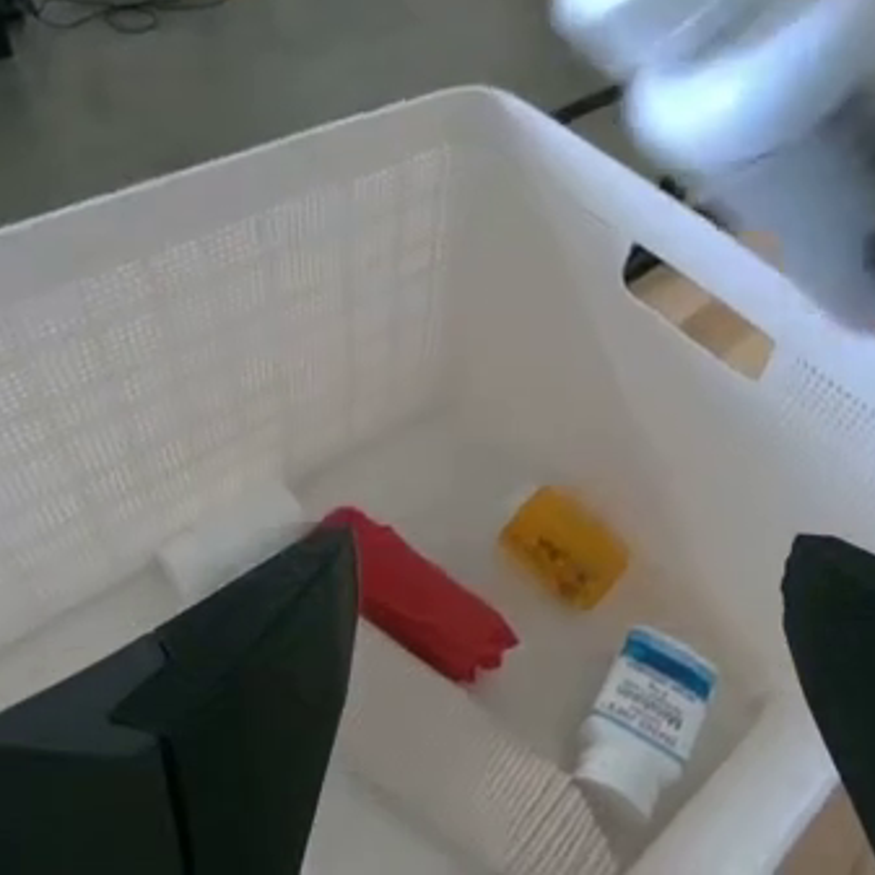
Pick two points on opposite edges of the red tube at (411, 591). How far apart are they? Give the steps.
Physical size ~ 3.9 cm
Opposite edges: (382, 629), (433, 564)
Size in the image = sqrt((433 - 382)**2 + (629 - 564)**2) = 83 px
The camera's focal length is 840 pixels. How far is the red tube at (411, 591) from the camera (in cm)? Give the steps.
Depth = focal length * physical size / size in the image = 840 * 3.9 / 83 = 39.5 cm
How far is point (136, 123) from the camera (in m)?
2.100
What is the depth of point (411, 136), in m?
0.379
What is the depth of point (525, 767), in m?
0.391
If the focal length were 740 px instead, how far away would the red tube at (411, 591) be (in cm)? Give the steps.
Depth = focal length * physical size / size in the image = 740 * 3.9 / 83 = 34.8 cm
